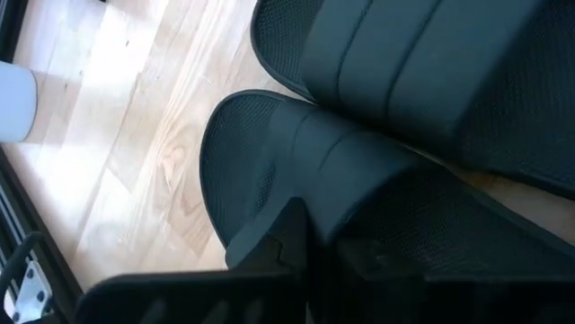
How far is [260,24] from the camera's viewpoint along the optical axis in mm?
144

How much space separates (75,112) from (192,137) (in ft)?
0.53

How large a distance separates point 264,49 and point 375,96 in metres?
0.07

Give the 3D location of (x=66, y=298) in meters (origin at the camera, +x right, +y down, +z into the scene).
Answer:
(-0.193, 0.115, 0.249)

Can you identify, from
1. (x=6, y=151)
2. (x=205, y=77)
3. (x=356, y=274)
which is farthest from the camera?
(x=6, y=151)

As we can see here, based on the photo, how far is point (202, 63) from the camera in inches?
7.81

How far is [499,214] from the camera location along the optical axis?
94 millimetres

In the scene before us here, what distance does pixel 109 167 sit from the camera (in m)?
0.24

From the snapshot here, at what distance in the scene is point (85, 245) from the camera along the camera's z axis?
254 mm

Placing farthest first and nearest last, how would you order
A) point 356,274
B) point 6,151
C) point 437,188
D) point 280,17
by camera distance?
1. point 6,151
2. point 280,17
3. point 437,188
4. point 356,274

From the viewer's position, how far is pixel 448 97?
0.239 feet

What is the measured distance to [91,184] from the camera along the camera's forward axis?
255 millimetres

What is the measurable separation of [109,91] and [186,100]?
0.322 feet

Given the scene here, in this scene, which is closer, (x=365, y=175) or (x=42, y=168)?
(x=365, y=175)

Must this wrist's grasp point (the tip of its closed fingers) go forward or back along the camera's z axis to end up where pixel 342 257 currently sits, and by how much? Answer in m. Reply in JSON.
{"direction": "back", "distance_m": 0.040}

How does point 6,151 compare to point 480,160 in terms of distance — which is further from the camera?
point 6,151

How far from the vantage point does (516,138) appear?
9.2cm

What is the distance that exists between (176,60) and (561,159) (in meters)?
0.22

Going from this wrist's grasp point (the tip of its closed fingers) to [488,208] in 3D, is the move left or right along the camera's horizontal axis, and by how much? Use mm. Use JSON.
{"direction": "right", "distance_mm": 56}

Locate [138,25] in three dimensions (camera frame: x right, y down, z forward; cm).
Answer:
(-12.4, -11.4, 23.6)

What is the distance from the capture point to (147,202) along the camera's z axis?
0.22 m

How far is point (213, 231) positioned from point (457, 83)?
0.515 ft

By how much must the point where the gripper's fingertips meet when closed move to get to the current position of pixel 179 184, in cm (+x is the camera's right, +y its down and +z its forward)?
(-8.7, -0.5, 9.2)

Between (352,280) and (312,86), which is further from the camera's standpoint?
(312,86)

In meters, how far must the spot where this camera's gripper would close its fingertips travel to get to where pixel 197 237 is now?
0.11

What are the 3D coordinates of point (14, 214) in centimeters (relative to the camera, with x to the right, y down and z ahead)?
(-28.9, 5.2, 30.2)

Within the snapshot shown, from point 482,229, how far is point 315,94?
75 millimetres
